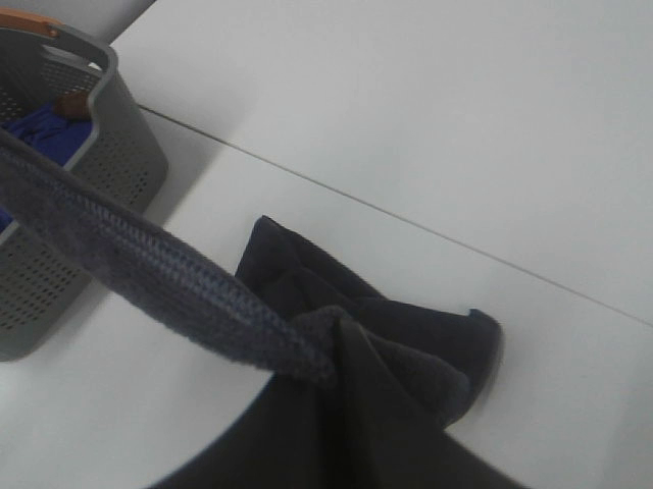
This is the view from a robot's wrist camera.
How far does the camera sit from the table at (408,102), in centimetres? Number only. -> 74.1
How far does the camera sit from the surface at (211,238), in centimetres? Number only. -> 66.2
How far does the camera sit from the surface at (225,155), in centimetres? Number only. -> 73.0
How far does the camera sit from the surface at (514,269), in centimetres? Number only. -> 59.5
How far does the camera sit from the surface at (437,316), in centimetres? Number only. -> 56.6
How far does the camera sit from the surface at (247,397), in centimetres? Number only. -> 55.7
